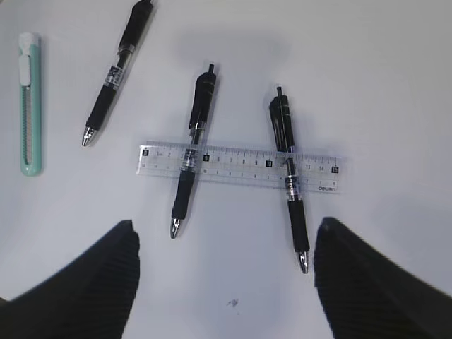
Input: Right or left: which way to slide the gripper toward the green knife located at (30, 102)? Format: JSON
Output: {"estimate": "left"}
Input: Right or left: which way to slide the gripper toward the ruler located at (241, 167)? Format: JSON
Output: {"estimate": "right"}
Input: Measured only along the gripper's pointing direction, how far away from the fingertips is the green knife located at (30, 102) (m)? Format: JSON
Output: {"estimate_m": 0.199}
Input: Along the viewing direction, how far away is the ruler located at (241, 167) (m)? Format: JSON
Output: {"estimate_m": 0.272}
